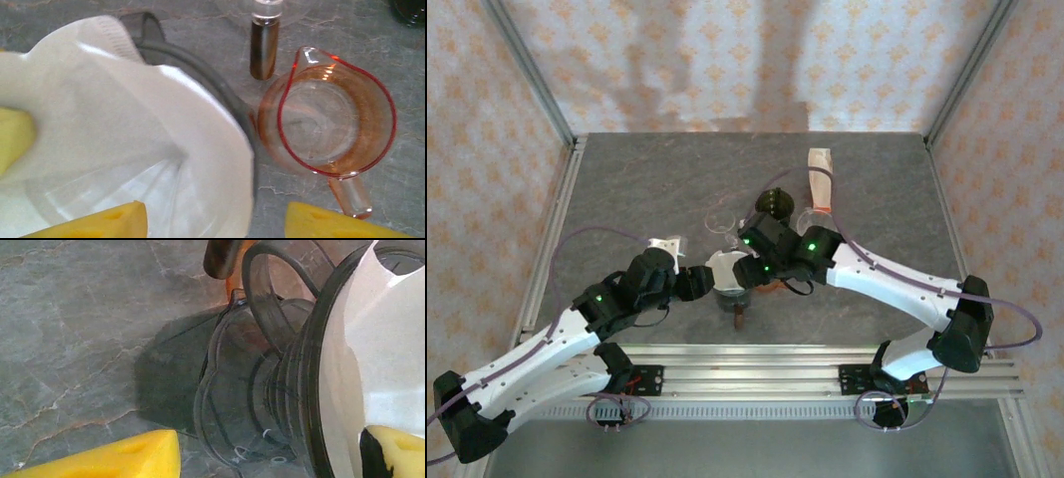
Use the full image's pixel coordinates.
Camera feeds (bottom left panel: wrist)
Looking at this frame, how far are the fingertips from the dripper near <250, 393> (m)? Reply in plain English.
Approximately 0.075 m.
